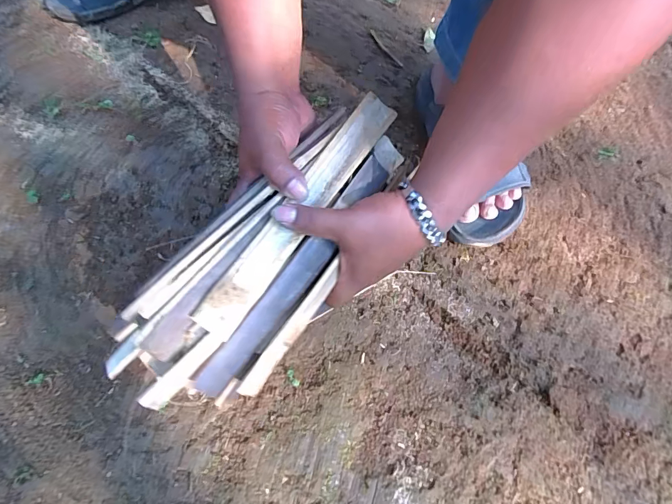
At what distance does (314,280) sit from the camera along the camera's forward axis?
0.336 m

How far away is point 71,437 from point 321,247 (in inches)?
13.09

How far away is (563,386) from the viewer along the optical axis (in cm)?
40.9

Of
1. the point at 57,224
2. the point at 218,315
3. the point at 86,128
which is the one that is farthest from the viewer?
the point at 86,128

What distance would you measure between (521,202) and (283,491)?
42.2 cm

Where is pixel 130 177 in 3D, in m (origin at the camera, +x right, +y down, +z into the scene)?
(-0.277, -0.101, 0.532)

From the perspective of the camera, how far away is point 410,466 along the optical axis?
15.24 inches

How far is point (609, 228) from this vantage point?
49.5 cm

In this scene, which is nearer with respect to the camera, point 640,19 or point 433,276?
point 640,19

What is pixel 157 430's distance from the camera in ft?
1.324

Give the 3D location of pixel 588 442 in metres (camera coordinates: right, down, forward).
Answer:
(0.258, 0.195, 0.388)

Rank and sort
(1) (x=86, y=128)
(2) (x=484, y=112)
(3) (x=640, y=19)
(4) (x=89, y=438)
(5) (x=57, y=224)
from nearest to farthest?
(3) (x=640, y=19), (2) (x=484, y=112), (4) (x=89, y=438), (5) (x=57, y=224), (1) (x=86, y=128)

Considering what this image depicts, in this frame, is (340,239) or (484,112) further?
(340,239)

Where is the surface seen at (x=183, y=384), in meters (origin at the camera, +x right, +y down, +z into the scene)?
(-0.120, 0.104, 0.308)

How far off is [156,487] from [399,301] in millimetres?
312

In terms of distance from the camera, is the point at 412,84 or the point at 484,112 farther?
the point at 412,84

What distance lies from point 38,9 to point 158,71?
10.38 inches

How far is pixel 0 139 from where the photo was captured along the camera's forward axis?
1.837ft

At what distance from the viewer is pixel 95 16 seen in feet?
2.155

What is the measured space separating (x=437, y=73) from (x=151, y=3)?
20.09 inches

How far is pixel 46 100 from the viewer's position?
0.592m

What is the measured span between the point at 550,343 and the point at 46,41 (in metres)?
0.873

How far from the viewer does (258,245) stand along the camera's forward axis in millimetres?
317
